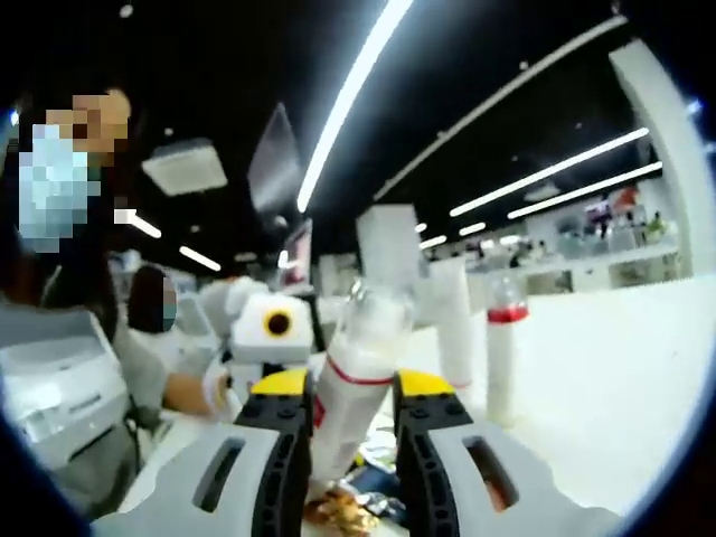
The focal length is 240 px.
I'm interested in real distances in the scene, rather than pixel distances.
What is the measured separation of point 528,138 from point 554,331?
12.606 ft

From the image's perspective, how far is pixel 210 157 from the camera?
2085 millimetres

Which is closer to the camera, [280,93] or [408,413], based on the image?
[408,413]

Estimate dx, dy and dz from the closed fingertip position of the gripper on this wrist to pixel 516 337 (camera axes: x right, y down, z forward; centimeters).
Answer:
(13.8, 0.8, 5.0)

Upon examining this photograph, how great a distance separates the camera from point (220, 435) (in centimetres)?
5.0

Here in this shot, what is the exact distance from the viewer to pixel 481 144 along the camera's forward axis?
299.2cm

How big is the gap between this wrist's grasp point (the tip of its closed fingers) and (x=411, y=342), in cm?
51.9

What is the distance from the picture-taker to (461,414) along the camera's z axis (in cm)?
6.5

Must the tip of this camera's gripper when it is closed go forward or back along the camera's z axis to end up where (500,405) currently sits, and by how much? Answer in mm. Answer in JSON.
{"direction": "forward", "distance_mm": 52}

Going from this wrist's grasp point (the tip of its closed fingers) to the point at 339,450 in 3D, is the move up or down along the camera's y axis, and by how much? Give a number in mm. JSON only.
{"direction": "down", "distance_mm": 49}

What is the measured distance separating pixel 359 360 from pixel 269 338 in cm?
14.3

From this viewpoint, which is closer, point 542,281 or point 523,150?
point 542,281

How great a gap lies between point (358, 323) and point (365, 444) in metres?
0.202

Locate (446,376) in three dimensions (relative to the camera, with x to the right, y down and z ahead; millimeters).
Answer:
(117, 136, 265)

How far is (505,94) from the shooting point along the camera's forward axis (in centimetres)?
167.6

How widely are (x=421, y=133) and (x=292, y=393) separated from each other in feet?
11.617

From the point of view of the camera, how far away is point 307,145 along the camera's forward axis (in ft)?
8.977

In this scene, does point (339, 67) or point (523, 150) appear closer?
point (339, 67)

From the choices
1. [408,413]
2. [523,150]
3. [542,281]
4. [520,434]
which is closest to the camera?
[408,413]

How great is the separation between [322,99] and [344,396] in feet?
8.860

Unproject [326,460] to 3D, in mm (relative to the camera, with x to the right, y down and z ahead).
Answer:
(-17, 112, 105)

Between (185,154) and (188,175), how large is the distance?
398 millimetres

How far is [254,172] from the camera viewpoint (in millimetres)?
1094

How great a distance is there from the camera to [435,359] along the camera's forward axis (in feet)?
1.458

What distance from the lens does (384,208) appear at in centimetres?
486.5

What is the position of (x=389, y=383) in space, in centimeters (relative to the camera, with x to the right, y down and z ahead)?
(1.6, 5.4, 10.3)

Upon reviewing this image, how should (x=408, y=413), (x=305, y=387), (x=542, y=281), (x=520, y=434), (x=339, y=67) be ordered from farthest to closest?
(x=542, y=281) → (x=339, y=67) → (x=520, y=434) → (x=305, y=387) → (x=408, y=413)
